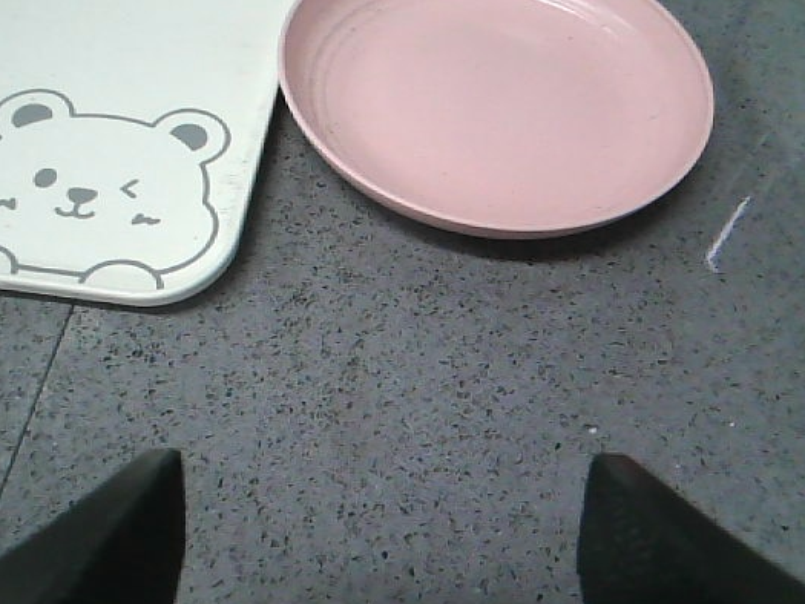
Q1. Must the end effector translate rightward to align with the pink plate?
a. No
b. Yes
A1. b.

Q2. Using the camera on the wrist, should the hand be nudged up or down to point right at the pink plate?
a. up
b. down
A2. a.

Q3. how far till the fingertips are even with the pink plate
a. 16.6 centimetres
b. 27.7 centimetres
c. 46.3 centimetres
A3. b.

